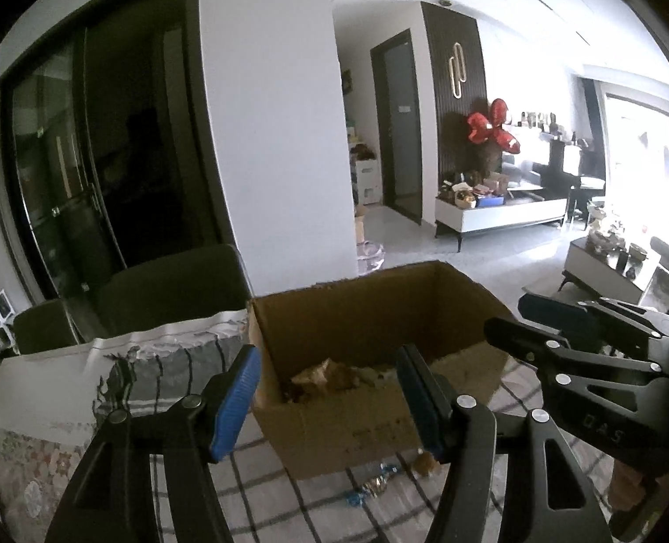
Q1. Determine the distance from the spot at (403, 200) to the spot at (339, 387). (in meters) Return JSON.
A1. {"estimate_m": 3.07}

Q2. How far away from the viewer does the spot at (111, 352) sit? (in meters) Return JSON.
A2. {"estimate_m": 0.40}

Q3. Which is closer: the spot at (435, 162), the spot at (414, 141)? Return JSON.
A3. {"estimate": "spot at (435, 162)"}

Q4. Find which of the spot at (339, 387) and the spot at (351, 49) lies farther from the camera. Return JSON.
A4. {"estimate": "spot at (351, 49)"}

